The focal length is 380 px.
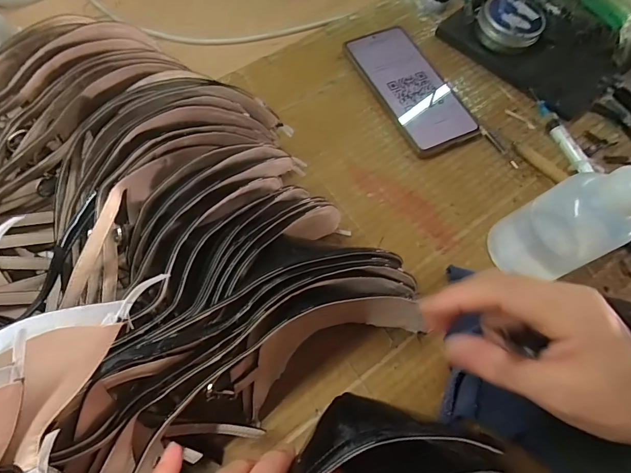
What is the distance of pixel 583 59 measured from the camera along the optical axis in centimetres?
44.9

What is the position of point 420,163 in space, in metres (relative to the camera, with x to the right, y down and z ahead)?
(0.102, -0.072, 0.385)

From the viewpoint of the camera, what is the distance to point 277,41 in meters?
0.435

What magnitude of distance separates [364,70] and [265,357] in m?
0.322

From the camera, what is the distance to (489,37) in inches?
17.15

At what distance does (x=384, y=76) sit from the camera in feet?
1.370

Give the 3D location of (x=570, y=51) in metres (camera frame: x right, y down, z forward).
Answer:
(0.281, -0.206, 0.450)

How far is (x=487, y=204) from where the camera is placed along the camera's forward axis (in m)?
0.378

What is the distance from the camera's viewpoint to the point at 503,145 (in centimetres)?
40.4

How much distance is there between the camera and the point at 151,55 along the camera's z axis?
0.319m

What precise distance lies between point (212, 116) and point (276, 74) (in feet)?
0.589

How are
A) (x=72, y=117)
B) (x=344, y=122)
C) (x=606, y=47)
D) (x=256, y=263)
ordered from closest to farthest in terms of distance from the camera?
(x=256, y=263) < (x=72, y=117) < (x=344, y=122) < (x=606, y=47)

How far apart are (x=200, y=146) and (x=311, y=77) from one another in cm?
19.4

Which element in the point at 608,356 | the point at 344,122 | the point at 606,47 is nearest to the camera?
the point at 608,356

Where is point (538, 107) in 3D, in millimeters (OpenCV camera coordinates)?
(235, -138, 427)

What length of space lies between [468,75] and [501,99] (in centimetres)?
4.6

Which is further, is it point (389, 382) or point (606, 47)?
point (606, 47)

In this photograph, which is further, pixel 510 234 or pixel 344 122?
pixel 344 122

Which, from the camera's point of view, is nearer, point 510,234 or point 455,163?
point 510,234

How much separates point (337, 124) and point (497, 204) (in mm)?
172

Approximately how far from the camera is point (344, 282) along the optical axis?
257 mm

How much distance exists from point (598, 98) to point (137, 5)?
0.540 meters

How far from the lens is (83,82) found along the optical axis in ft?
0.948
